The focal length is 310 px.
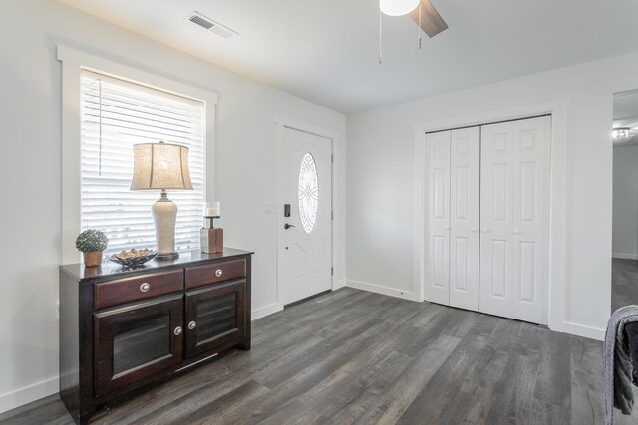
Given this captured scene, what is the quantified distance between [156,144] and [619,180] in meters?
8.73

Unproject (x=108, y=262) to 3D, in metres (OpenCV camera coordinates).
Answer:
(-1.42, 0.34, 2.12)

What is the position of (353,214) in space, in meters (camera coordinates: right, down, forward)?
(0.49, 0.03, 4.51)

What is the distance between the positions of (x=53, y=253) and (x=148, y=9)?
5.68ft

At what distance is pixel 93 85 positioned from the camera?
2.23 m

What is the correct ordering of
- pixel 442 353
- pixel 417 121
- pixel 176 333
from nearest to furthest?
pixel 176 333
pixel 442 353
pixel 417 121

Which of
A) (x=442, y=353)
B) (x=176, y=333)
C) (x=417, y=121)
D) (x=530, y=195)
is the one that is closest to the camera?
(x=176, y=333)

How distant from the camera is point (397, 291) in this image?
13.4 ft

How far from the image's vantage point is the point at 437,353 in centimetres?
255

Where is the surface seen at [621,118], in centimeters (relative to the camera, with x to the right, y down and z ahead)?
(413, -128, 430)

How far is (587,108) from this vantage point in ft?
9.36

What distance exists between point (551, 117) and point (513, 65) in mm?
647

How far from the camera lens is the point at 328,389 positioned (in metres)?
2.06

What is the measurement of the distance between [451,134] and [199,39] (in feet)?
9.15

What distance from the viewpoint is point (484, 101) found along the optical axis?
3393 millimetres

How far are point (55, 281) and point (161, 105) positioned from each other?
1.51m

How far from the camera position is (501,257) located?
11.1ft

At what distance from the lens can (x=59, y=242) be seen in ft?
6.74

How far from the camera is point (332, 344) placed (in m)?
2.71

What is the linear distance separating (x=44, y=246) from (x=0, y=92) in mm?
942

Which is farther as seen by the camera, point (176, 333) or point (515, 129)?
point (515, 129)

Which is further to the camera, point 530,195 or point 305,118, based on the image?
point 305,118

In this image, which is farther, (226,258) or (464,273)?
(464,273)
